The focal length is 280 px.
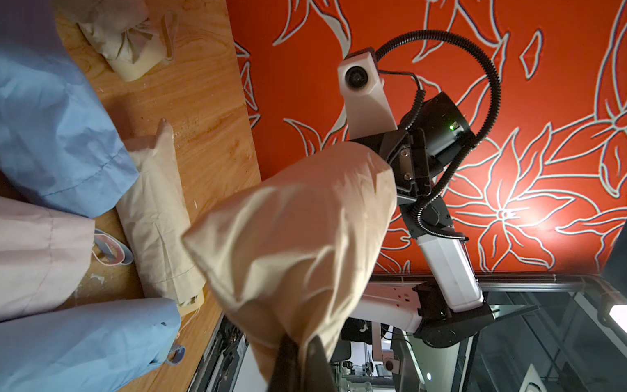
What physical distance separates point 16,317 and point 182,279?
0.13 m

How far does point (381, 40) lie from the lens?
0.62 meters

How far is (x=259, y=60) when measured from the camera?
65.5cm

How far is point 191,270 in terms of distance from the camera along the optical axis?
0.951 ft

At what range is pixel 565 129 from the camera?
66.1 centimetres

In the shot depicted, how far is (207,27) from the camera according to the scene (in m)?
0.45

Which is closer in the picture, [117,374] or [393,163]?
[117,374]

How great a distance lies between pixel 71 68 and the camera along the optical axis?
16.6cm

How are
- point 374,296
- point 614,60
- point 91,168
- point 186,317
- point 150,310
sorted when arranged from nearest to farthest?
1. point 91,168
2. point 150,310
3. point 186,317
4. point 374,296
5. point 614,60

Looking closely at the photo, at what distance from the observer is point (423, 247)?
0.41m

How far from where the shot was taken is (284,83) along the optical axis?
2.212ft

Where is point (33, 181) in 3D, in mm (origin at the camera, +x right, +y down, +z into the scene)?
(-174, -9, 164)

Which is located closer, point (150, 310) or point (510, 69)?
point (150, 310)

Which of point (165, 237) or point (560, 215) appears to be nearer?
point (165, 237)

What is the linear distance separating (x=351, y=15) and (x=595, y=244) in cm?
85.5

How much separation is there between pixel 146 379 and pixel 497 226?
85.4cm

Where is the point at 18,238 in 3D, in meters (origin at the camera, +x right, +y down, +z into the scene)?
(-0.162, 0.022, 0.144)

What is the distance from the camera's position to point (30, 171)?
6.33 inches

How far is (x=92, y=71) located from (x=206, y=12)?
279 mm

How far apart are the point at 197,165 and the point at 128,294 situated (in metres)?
0.19

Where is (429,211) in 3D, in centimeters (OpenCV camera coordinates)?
(16.3, 2.0, 39.7)

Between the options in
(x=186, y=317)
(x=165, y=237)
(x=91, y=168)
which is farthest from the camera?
(x=186, y=317)

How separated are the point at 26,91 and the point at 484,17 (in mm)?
732
